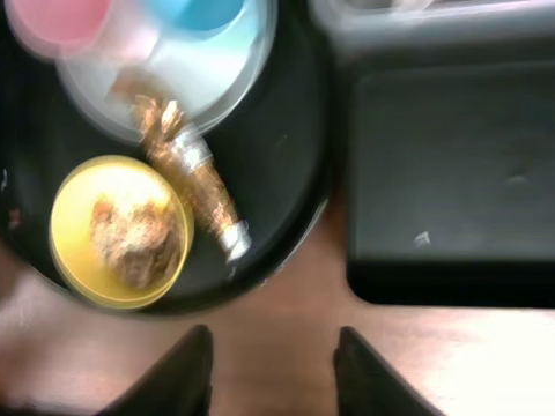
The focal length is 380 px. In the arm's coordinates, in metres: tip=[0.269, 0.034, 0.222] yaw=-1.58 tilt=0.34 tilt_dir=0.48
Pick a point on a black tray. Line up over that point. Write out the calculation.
Black tray: pixel (496, 139)
Spot straight below the gripper: (314, 215)
Gap right in the image ≈ 0.139 m
Gap up in the image ≈ 0.062 m
Image right, in the arm's axes = (cos(yaw), sin(yaw)) = (cos(-1.58), sin(-1.58)) = (-0.009, -1.000)
Image up, in the arm's axes = (-sin(yaw), cos(yaw)) = (1.000, -0.009)
Move = gap right * image right + gap up * image up = 0.139 * (-0.009, -1.000) + 0.062 * (1.000, -0.009) = (0.061, -0.140) m
Goal = tip + move = (0.269, 0.034) + (0.061, -0.140) = (0.330, -0.106) m
Length of the move = sqrt(0.061^2 + (-0.140)^2) = 0.153 m
Lined up before the move (within 0.02 m)? 0.153 >= 0.02, so no
